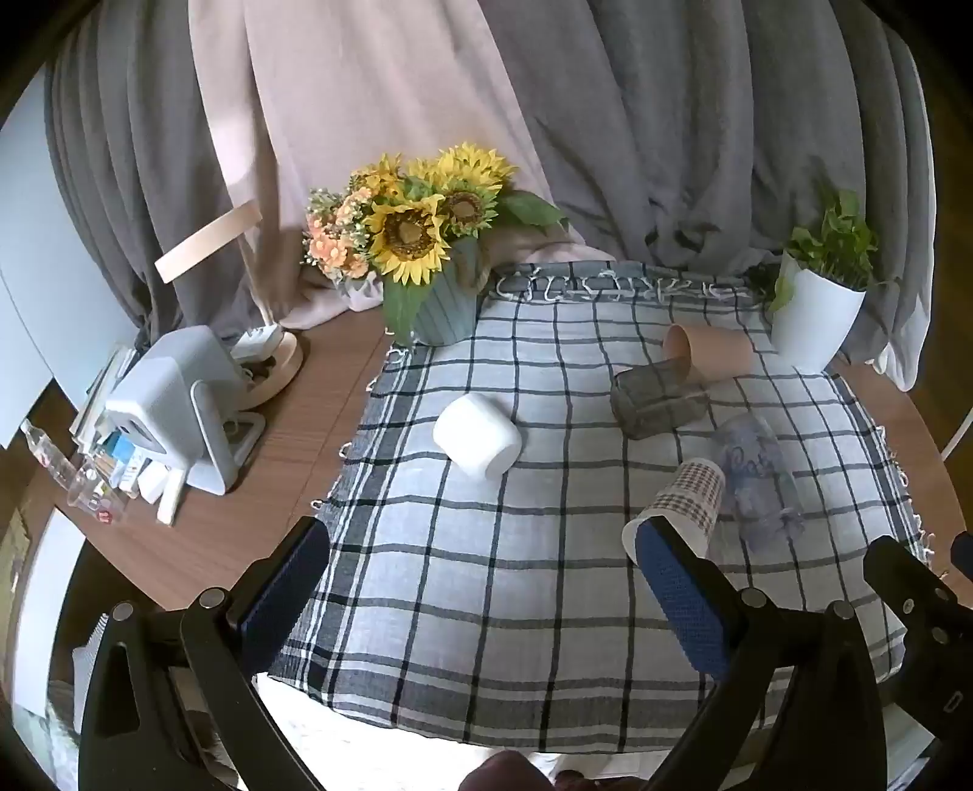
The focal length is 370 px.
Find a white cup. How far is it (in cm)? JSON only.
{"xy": [481, 440], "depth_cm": 33.4}
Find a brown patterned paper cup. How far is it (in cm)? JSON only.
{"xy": [691, 501], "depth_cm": 24.8}
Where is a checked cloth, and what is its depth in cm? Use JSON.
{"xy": [484, 613], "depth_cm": 27.5}
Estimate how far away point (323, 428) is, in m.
0.464
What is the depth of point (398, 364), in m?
0.522
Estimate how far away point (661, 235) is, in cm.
49.0
